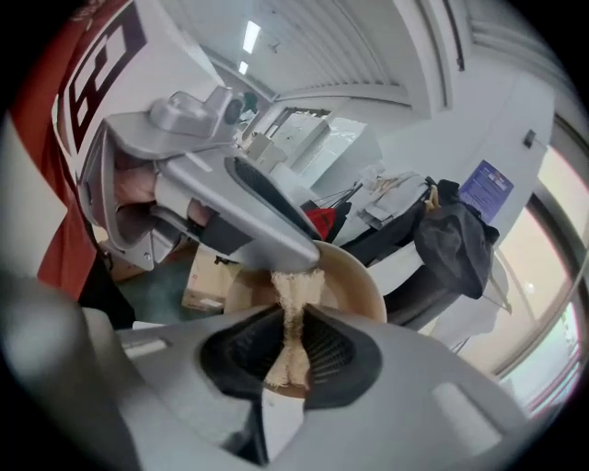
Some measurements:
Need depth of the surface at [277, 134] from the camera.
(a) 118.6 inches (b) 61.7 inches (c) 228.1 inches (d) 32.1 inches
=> b
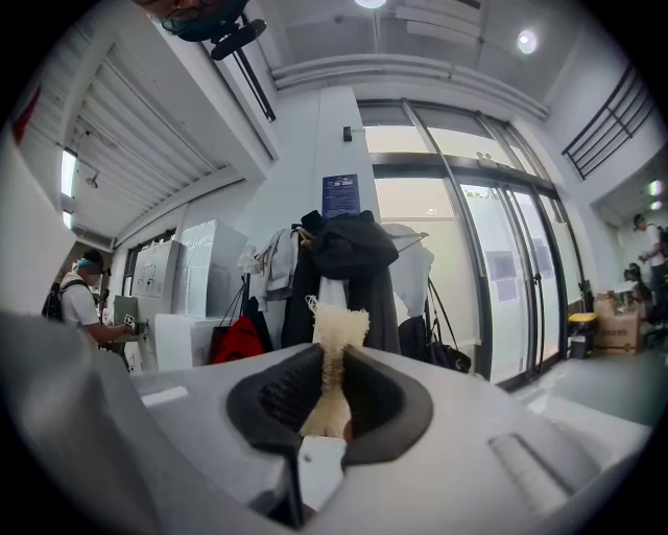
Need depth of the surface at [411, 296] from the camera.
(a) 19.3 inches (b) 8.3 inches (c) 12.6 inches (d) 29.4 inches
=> d
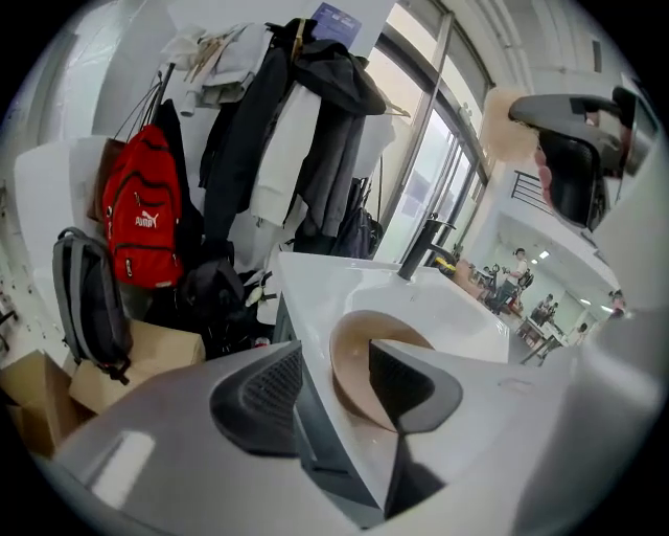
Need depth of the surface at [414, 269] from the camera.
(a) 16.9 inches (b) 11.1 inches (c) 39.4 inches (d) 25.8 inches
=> a
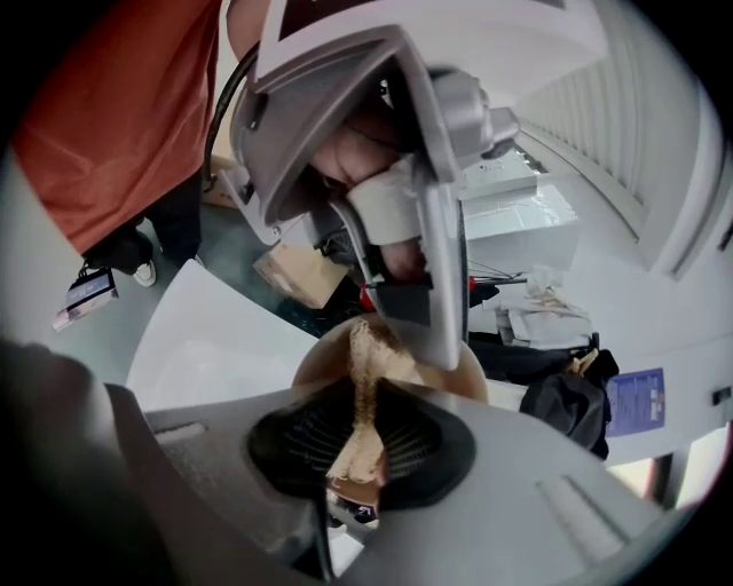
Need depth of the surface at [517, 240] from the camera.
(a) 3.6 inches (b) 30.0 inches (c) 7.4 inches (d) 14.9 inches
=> b
